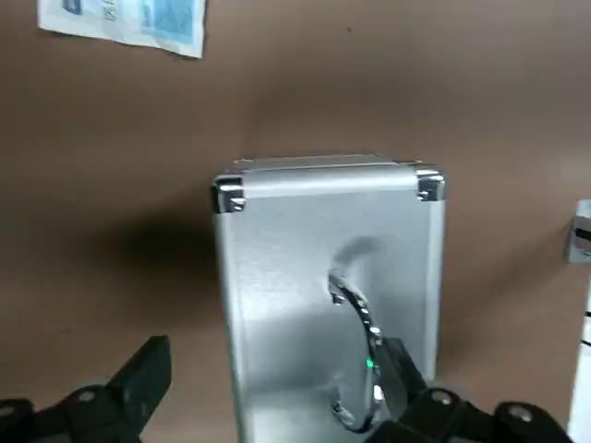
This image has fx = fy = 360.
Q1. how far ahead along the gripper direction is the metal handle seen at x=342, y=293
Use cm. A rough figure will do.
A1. Close to 9 centimeters.

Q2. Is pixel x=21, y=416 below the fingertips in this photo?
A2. Yes.

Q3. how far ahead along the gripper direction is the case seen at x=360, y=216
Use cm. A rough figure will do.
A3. Close to 9 centimeters.

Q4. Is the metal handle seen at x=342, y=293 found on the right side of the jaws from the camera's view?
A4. Yes

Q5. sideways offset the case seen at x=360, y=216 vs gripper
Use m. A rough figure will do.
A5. 0.05 meters to the right or so.

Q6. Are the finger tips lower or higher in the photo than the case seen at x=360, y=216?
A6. The finger tips are lower in the photo.

